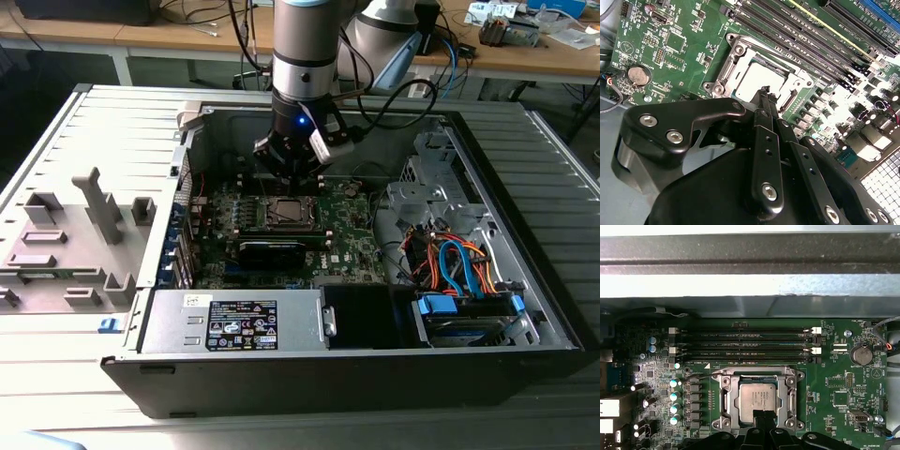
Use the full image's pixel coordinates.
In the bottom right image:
sensor-to-thin metal lever seen at column 696, row 377 distance - 193 millimetres
measured distance the cpu cover seen at column 725, row 400 to the thin metal lever seen at column 696, row 377 - 41 millimetres
depth offset the surface at column 610, row 427 relative to the surface at column 761, row 435 - 81 millimetres
direct distance the surface at column 846, row 422–the surface at column 610, row 427 - 246 millimetres
camera-nearest of the surface at column 607, row 332 and the cpu cover seen at column 725, row 400 - The surface at column 607, row 332
depth at the surface at column 679, row 336 - 196 millimetres
range the surface at column 607, row 332 to the surface at column 837, row 303 - 192 millimetres
real distance the surface at column 761, row 435 to the surface at column 679, row 336 - 137 millimetres
